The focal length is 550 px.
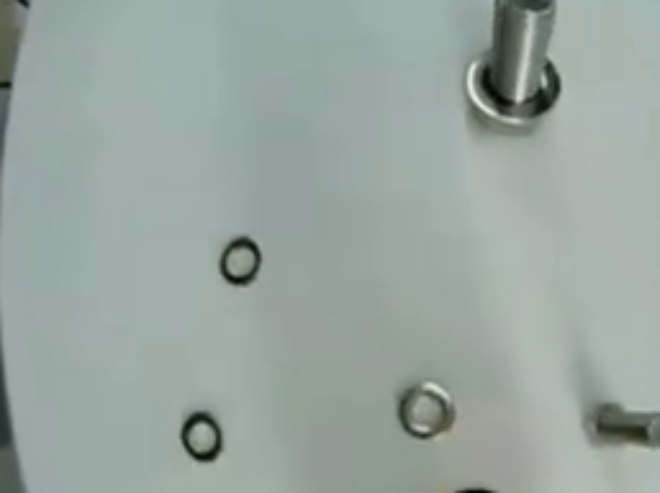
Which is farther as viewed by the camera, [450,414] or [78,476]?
[78,476]

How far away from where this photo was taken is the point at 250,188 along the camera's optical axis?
220 mm

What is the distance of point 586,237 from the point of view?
7.17 inches

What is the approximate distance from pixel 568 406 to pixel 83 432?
0.195 meters

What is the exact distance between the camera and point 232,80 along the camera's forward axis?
9.45 inches

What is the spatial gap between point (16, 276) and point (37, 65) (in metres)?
0.131

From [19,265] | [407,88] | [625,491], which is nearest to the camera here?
[625,491]

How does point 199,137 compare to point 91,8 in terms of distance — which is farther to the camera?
point 91,8

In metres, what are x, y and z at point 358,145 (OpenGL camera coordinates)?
(0.010, 0.040, -0.214)

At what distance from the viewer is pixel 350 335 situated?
19.3 cm

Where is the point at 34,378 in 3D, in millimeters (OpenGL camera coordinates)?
(-141, -57, -223)

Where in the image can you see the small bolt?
[633, 422]

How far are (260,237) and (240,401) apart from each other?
0.063 m

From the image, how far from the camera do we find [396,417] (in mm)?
180

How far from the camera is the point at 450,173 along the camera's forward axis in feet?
0.662

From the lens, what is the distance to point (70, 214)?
24.2 cm

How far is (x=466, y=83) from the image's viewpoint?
0.212 metres

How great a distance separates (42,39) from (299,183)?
8.60 inches
